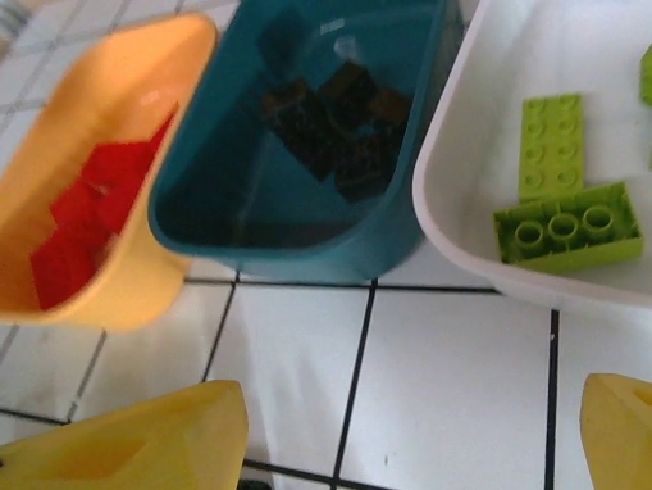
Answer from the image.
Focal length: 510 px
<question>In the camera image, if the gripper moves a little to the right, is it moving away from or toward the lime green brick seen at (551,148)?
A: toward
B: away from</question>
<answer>A</answer>
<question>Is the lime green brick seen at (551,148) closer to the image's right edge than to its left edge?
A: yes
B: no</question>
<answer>A</answer>
